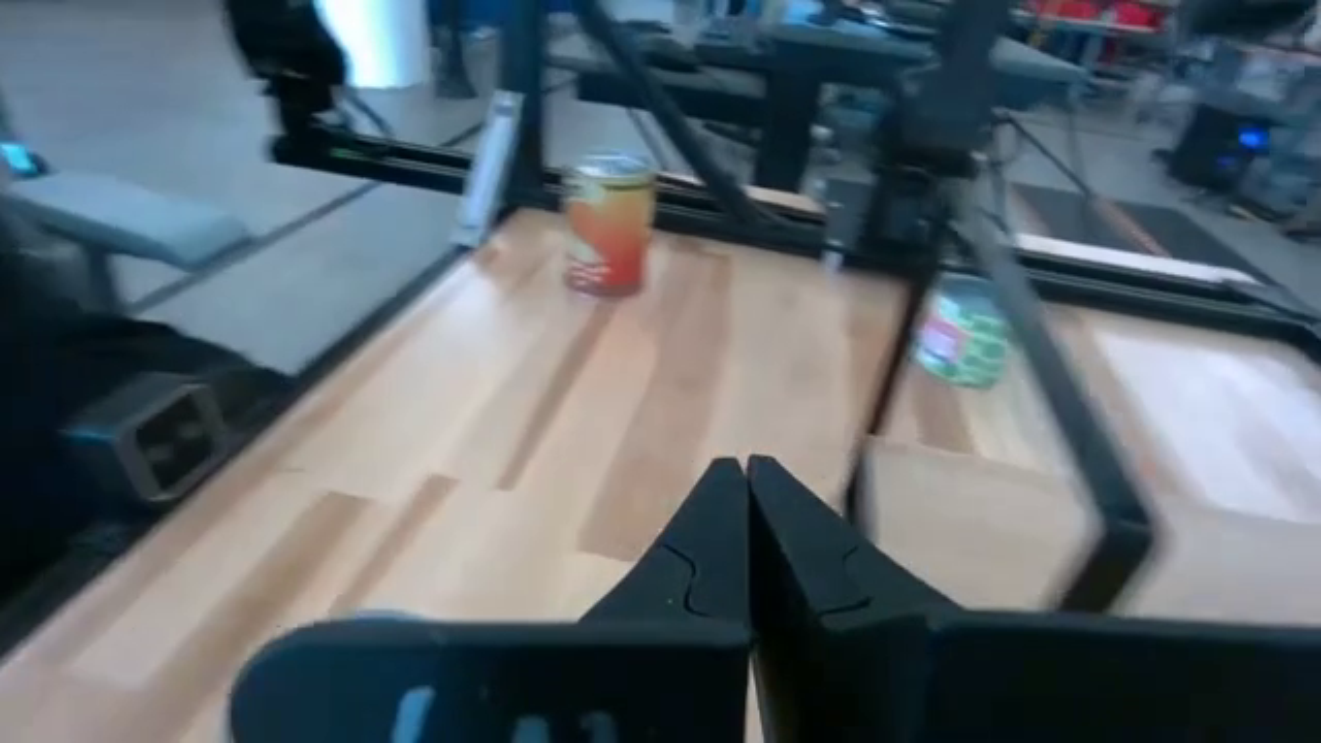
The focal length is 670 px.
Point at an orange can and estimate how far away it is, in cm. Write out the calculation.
Position in the image: (611, 178)
Endpoints: (609, 153), (609, 294)
Span in the image = 294 - 153 = 141 px
True span: about 10.7 cm
Depth = focal length * true span / span in the image = 670 * 10.7 / 141 = 50.8 cm
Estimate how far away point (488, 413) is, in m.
0.402
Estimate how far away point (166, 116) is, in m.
3.512
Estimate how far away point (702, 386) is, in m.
0.453
